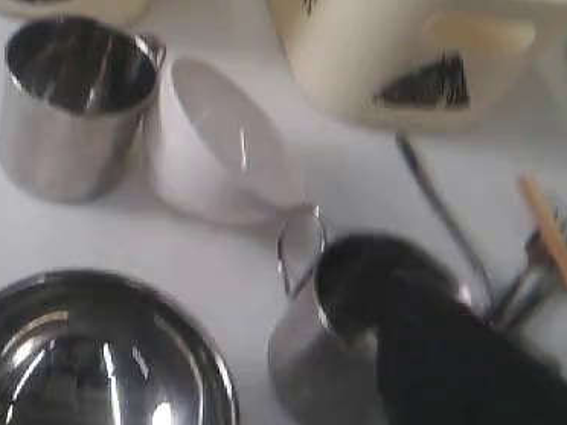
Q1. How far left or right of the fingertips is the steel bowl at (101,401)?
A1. Left 3.3 centimeters

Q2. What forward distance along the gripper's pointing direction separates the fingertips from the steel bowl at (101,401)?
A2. 14.8 centimeters

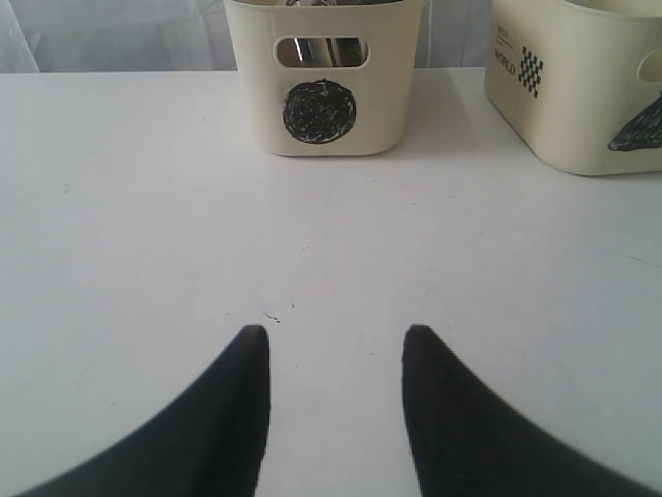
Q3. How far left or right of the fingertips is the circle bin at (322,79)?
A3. Left 0.8 centimeters

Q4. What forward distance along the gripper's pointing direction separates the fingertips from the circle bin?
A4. 35.5 centimeters

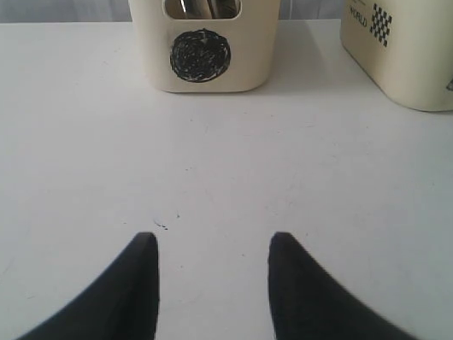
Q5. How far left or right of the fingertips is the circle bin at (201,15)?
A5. Left 0.9 centimeters

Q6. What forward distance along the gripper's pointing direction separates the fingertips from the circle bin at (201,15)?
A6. 36.4 centimeters

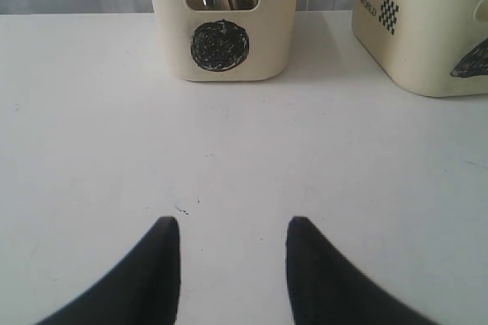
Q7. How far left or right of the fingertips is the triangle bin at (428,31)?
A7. Right 20.1 centimeters

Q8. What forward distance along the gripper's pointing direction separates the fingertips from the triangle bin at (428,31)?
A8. 32.6 centimeters

